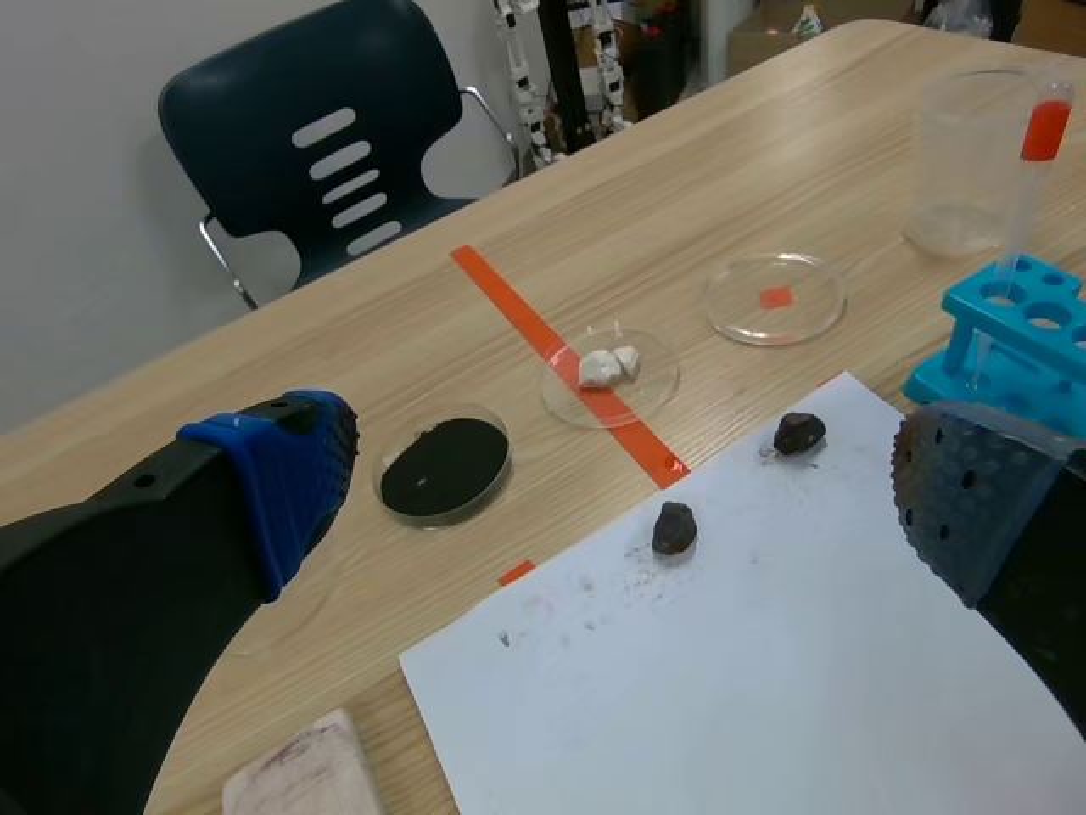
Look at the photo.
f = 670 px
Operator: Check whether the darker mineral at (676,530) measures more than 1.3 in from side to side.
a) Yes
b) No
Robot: b)
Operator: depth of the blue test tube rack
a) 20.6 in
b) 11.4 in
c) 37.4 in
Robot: b)
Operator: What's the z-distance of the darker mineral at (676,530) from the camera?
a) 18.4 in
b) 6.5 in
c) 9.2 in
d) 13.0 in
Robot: d)
